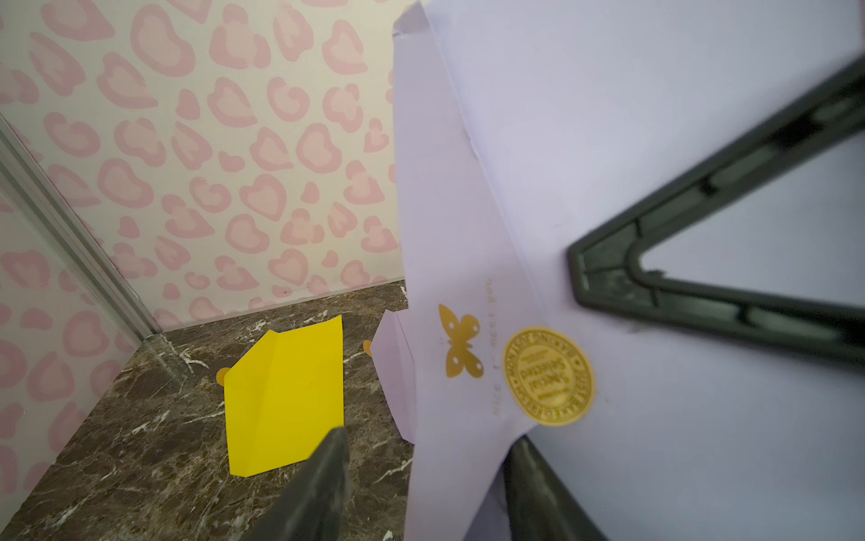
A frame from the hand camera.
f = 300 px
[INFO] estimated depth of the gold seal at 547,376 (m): 0.080
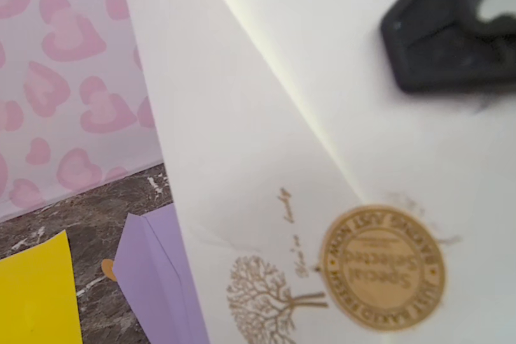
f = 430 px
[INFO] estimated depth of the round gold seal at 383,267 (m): 0.084
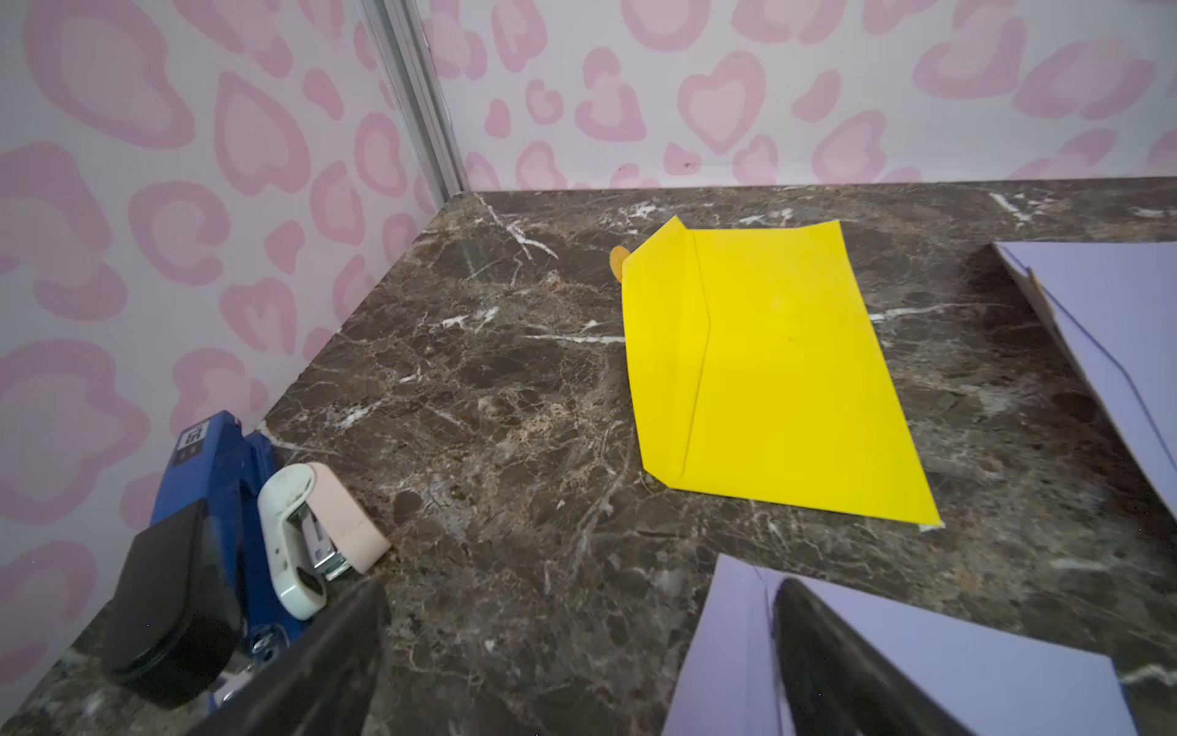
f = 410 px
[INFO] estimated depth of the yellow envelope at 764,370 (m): 0.231
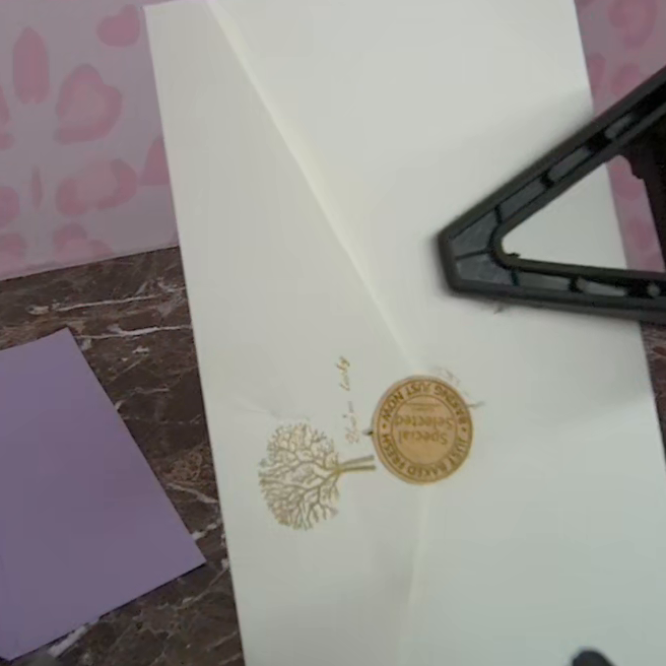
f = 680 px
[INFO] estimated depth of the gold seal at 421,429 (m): 0.168
